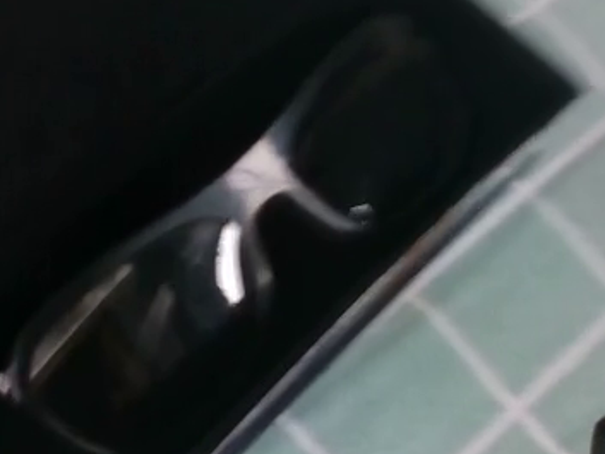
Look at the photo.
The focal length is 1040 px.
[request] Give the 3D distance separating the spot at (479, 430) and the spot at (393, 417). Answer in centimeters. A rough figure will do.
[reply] 2 cm
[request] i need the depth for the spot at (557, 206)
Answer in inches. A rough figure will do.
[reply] 11 in
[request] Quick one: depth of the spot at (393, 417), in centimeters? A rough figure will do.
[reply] 25 cm
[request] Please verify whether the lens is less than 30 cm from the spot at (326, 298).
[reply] yes
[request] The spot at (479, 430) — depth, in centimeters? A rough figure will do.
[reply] 25 cm
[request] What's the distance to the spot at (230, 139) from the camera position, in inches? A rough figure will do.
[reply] 9 in
